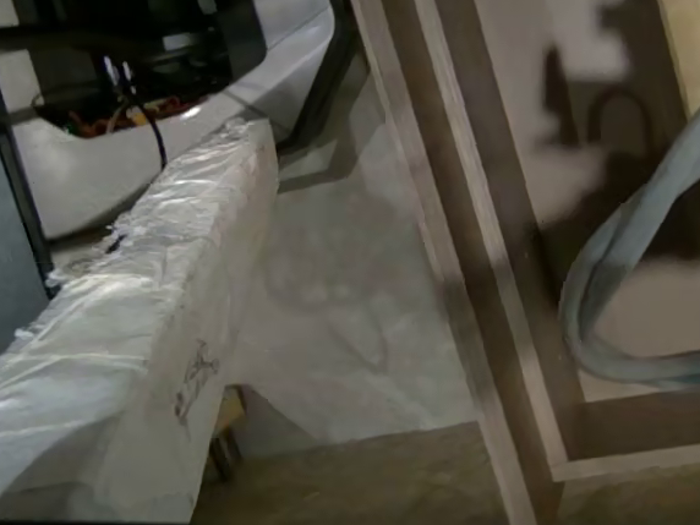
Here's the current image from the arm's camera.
which is nearer, the point at (227, 15) or the point at (316, 346)
the point at (227, 15)
